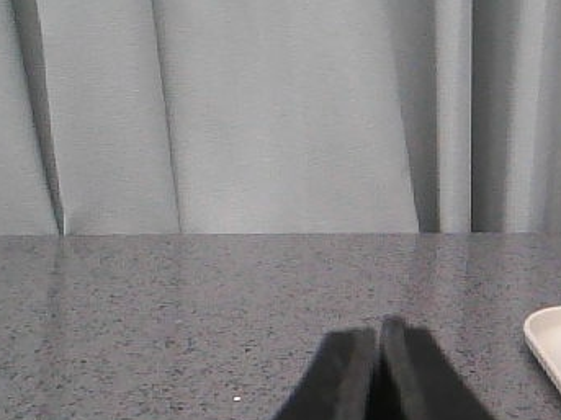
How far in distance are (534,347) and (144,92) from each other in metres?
0.352

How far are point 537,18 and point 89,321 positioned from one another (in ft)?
1.306

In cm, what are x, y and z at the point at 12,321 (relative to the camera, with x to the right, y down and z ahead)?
(-15.0, 6.3, 48.1)

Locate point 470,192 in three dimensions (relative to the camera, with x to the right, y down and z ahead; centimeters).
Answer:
(15.6, -1.5, 64.8)

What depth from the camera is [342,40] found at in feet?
1.985

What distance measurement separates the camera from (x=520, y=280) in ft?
1.721

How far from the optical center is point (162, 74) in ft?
2.054

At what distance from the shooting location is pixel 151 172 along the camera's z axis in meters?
0.629

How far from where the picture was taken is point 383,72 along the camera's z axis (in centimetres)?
61.6

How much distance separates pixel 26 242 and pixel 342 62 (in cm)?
27.1

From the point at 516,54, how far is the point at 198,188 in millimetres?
274

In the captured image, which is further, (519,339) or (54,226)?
(54,226)

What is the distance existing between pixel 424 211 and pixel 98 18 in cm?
29.0

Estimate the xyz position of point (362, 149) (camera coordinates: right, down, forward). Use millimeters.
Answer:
(64, -48, 627)

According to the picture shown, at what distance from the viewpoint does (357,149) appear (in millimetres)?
627

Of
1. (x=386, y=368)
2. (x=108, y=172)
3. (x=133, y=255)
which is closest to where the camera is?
(x=386, y=368)

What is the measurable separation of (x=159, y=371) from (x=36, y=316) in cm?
11.3

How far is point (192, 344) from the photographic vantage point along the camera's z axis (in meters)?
0.442

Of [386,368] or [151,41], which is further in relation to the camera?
[151,41]

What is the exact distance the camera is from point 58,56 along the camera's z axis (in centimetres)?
59.7

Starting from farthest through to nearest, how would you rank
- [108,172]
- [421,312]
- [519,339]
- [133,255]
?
[108,172] → [133,255] → [421,312] → [519,339]

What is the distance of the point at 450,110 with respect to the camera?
0.624 meters

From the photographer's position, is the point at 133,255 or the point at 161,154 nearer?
the point at 133,255
